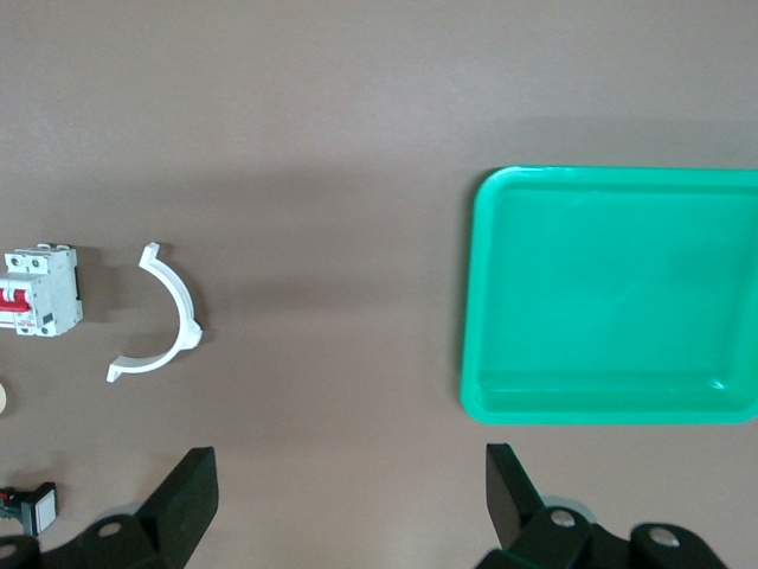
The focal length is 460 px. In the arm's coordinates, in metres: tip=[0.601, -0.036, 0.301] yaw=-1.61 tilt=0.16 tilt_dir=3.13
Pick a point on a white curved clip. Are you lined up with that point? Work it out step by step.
White curved clip: at (191, 332)
Where the gripper would land: (366, 262)
Offset right in the picture ≈ -0.175 m
Offset up in the picture ≈ -0.066 m
Picture right, in the arm's axes = (cos(yaw), sin(yaw)) = (cos(-1.61), sin(-1.61)) = (-0.039, -0.999)
Picture up, in the arm's axes = (-sin(yaw), cos(yaw)) = (0.999, -0.039)
Move = offset right * picture right + offset up * picture up = -0.175 * (-0.039, -0.999) + (-0.066) * (0.999, -0.039) = (-0.059, 0.177) m
Goal = tip + move = (0.601, -0.036) + (-0.059, 0.177) = (0.542, 0.141) m
Distance to move = sqrt((-0.059)^2 + 0.177^2) = 0.187 m
Lined up (within 0.02 m)? 0.187 >= 0.02, so no
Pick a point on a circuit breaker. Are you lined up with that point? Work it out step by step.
Circuit breaker: at (40, 305)
Where the gripper would land: (366, 262)
Offset right in the picture ≈ -0.283 m
Offset up in the picture ≈ -0.021 m
Picture right, in the arm's axes = (cos(yaw), sin(yaw)) = (cos(-1.61), sin(-1.61)) = (-0.039, -0.999)
Picture up, in the arm's axes = (-sin(yaw), cos(yaw)) = (0.999, -0.039)
Move = offset right * picture right + offset up * picture up = -0.283 * (-0.039, -0.999) + (-0.021) * (0.999, -0.039) = (-0.010, 0.284) m
Goal = tip + move = (0.601, -0.036) + (-0.010, 0.284) = (0.591, 0.248) m
Distance to move = sqrt((-0.010)^2 + 0.284^2) = 0.284 m
Lined up (within 0.02 m)? 0.284 >= 0.02, so no
